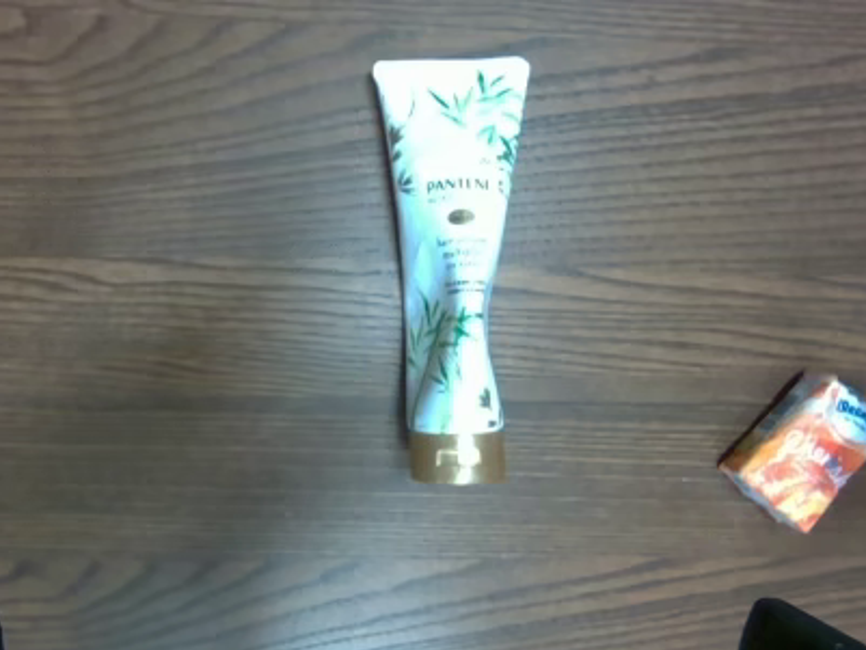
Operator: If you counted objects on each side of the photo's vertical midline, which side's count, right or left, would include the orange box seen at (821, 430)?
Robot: right
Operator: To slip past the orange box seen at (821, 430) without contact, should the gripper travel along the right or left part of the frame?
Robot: left
